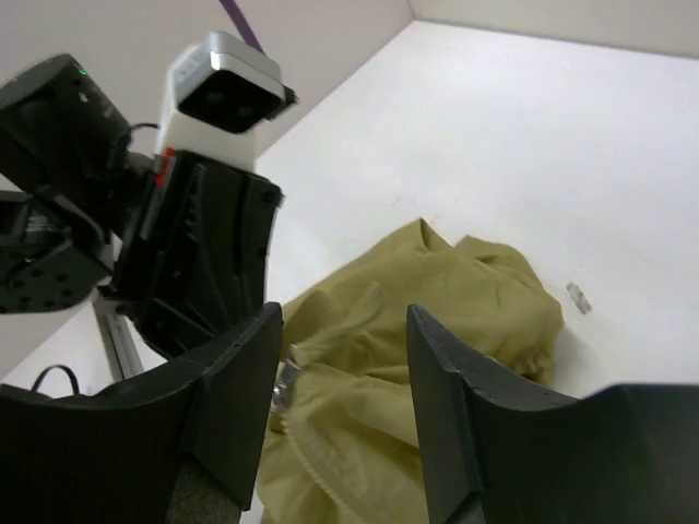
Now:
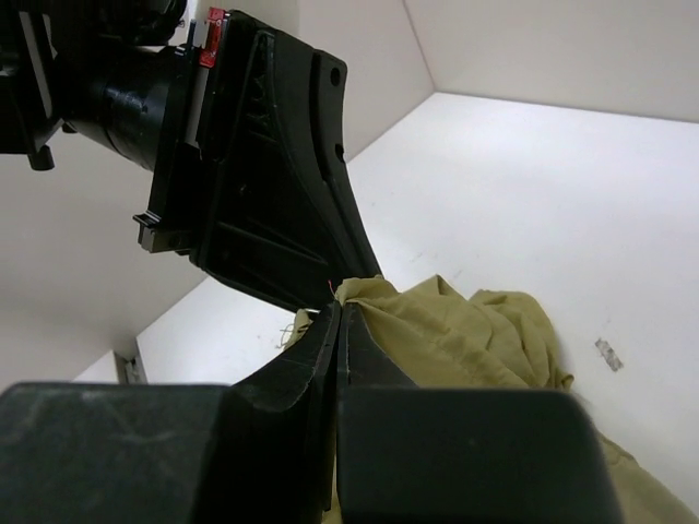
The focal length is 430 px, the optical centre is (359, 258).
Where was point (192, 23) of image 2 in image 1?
moved
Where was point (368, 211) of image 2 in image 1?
[346, 152]
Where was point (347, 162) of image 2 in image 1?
[323, 98]
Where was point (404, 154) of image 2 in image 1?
[382, 90]
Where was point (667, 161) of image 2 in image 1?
[649, 100]
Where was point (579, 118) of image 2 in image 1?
[563, 52]
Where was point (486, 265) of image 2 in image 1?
[464, 210]
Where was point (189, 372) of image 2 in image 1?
hidden
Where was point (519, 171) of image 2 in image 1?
[500, 111]
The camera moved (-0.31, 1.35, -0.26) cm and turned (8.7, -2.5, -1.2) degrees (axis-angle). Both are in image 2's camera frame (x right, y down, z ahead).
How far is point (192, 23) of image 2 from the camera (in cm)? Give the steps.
In image 1: it moved, so can't triangulate
Estimated depth: about 15.2 cm
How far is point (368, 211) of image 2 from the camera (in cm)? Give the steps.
In image 1: (346, 152)
Lens distortion: small
With the camera's turn undone = (346, 152) rotated by (-8.7, 2.5, 1.2) degrees = (366, 219)
Shift in y = 219 - 211 = 8 px, too small to triangulate
Estimated depth: about 65.0 cm
